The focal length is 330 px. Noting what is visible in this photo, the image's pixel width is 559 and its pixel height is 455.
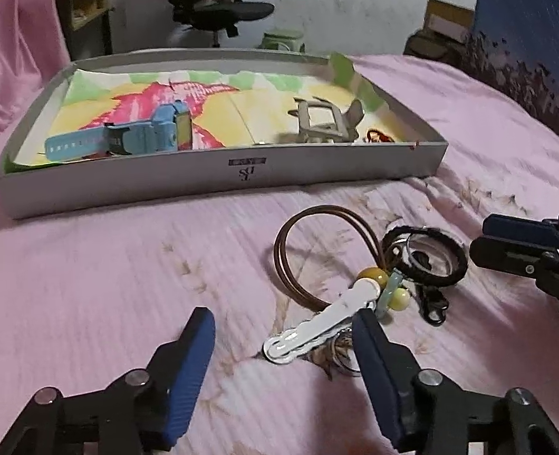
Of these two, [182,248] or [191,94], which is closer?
[182,248]

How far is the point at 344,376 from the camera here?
0.111 meters

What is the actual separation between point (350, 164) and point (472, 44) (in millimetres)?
1448

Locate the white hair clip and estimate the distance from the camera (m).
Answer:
[320,328], 0.125 m

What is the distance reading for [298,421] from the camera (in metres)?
0.093

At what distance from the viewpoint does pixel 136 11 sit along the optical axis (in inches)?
59.79

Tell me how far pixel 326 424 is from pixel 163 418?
5.6cm

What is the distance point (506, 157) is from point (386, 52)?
245.1 cm

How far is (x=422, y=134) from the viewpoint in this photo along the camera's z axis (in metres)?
0.283

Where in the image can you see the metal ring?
(344,354)

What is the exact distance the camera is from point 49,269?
0.135 metres

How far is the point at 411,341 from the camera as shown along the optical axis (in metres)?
0.136

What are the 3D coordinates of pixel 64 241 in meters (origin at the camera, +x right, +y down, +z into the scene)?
(-0.119, 0.007, 0.151)

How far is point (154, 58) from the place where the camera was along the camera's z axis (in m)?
0.340

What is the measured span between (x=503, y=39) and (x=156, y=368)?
5.000 feet

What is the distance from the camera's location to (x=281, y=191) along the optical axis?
209 millimetres

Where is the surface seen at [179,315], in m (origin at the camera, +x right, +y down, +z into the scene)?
(-0.041, 0.036, 0.125)

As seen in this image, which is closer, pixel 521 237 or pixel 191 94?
pixel 521 237

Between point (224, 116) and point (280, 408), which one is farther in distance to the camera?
point (224, 116)
